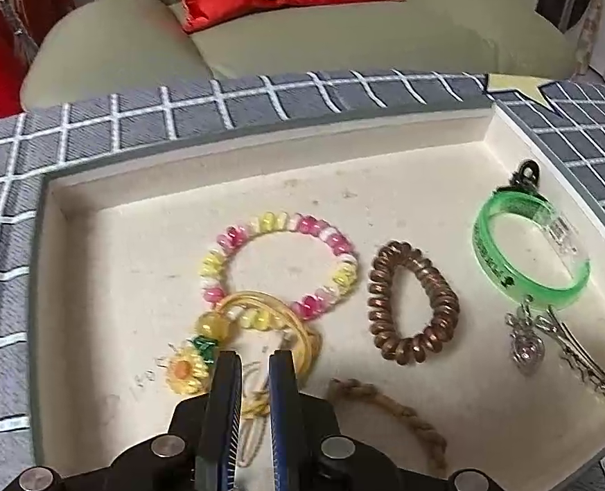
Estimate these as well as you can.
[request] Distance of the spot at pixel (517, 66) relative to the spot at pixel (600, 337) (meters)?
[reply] 0.599
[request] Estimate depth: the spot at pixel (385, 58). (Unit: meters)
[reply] 0.569
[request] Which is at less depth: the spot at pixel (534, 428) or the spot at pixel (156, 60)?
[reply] spot at pixel (534, 428)
